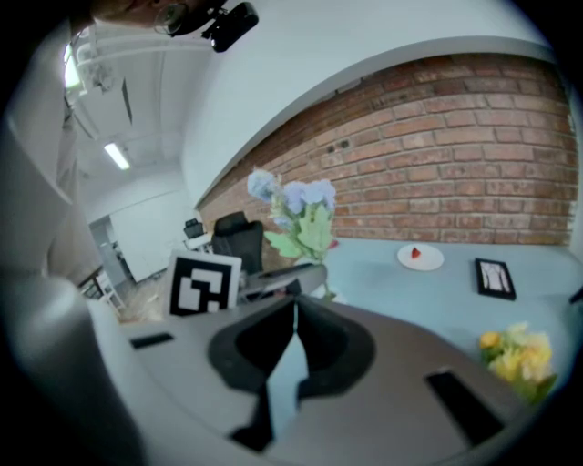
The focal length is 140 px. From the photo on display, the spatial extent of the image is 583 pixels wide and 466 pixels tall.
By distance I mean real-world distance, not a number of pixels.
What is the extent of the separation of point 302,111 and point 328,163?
12.23 inches

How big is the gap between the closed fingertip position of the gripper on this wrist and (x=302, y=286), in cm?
5.9

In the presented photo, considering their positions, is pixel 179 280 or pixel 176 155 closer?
pixel 179 280

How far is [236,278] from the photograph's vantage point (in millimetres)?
109

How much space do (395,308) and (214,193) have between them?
2357 millimetres

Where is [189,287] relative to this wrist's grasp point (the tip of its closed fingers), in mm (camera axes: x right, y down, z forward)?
(-81, -3, -15)

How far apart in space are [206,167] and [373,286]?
194.2cm

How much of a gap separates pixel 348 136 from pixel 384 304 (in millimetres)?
610

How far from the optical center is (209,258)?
0.105 meters

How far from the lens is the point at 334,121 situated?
50.0 cm

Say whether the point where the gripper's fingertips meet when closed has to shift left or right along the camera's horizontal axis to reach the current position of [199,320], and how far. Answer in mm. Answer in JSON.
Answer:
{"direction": "left", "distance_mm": 40}

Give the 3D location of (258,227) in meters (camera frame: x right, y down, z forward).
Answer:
(-0.311, -0.001, 1.103)

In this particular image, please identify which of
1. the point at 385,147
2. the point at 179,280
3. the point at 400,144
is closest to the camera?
the point at 179,280

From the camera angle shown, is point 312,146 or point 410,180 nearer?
point 410,180

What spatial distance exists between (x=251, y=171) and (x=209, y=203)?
1816 millimetres

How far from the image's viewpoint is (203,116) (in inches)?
43.19

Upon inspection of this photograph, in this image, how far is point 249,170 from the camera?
3.482ft

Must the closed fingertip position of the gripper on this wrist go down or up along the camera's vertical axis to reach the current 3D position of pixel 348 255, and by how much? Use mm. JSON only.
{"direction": "down", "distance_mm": 60}

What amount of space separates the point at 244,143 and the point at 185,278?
91.4 cm

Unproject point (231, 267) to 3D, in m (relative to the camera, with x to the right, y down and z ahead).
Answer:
(-0.056, 0.035, 0.111)

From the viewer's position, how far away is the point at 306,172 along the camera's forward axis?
2.308 ft

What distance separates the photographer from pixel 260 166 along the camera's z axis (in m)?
0.940

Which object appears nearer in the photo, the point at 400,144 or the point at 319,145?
the point at 400,144

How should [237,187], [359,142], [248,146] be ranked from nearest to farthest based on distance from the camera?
[359,142] → [248,146] → [237,187]

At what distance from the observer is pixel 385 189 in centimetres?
47.7

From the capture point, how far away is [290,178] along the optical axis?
2.621 ft

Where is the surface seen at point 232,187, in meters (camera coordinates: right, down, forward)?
(-0.691, -0.440, 1.383)
